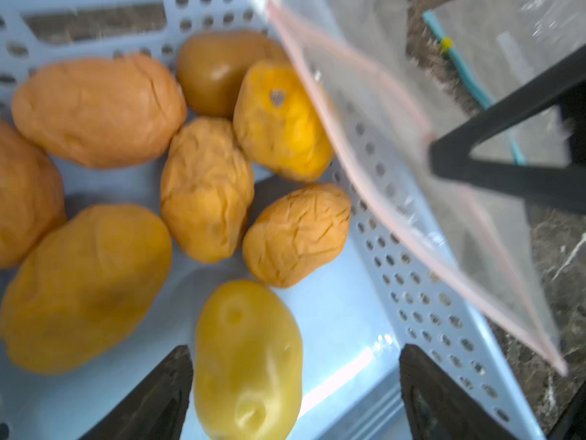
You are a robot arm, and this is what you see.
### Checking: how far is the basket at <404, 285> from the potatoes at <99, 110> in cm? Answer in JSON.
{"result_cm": 21.7}

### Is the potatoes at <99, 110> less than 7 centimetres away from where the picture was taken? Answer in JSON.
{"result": false}

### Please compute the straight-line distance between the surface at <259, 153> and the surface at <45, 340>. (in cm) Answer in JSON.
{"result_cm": 13.0}

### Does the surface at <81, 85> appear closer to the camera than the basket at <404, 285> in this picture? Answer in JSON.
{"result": true}

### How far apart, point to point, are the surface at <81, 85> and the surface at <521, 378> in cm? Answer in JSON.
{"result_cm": 42.5}

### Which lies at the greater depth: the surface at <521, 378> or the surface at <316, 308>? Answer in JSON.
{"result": "surface at <521, 378>"}

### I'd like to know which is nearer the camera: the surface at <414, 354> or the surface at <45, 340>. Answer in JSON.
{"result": "surface at <414, 354>"}

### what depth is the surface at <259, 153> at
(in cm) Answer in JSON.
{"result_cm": 14.4}

